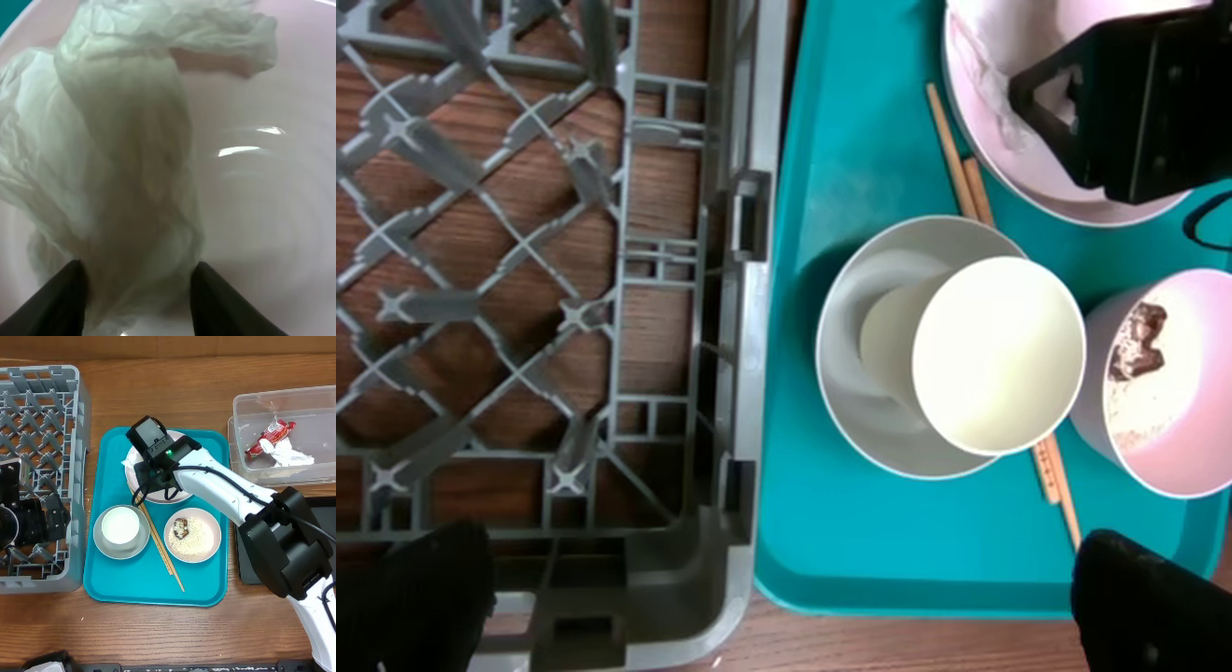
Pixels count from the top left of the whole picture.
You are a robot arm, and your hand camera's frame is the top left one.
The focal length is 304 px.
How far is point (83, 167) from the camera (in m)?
0.089
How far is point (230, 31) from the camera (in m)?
0.084
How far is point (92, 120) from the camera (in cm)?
8.7
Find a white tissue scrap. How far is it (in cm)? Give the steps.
Location: (120, 140)
Opposite edges: (29, 213), (268, 17)
Apparent span = √((268 − 29)² + (213 − 17)²) = 309 px
True span ≈ 9.0 cm
Distance = focal length × true span ÷ apparent span = 304 × 9.0 ÷ 309 = 8.9 cm
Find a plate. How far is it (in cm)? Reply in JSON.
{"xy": [307, 186], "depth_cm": 9.5}
